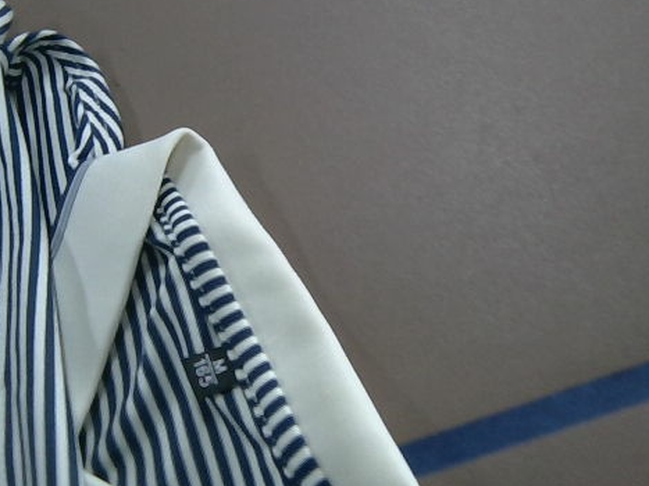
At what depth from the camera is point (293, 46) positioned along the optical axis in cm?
26.4

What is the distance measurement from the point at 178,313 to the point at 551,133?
5.42 inches

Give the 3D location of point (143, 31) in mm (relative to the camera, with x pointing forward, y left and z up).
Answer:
(290, 82, 97)

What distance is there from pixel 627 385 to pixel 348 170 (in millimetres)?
112

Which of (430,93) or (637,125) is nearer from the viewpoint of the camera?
(637,125)

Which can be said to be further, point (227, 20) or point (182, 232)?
point (227, 20)

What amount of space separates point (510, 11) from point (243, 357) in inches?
6.51

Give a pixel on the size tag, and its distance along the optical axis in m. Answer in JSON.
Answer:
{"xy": [211, 370], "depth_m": 0.195}

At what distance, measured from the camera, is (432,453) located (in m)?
0.18

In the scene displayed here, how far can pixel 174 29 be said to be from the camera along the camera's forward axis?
0.937 feet

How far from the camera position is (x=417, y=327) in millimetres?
197

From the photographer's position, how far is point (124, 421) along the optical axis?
0.648ft

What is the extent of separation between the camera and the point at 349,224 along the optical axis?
0.22 meters

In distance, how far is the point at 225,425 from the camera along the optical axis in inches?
7.49

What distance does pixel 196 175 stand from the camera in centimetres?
22.1

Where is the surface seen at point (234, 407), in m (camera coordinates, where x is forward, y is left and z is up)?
(0.190, 0.026, -0.048)

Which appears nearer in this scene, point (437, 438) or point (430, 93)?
point (437, 438)

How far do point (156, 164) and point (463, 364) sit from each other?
0.12m
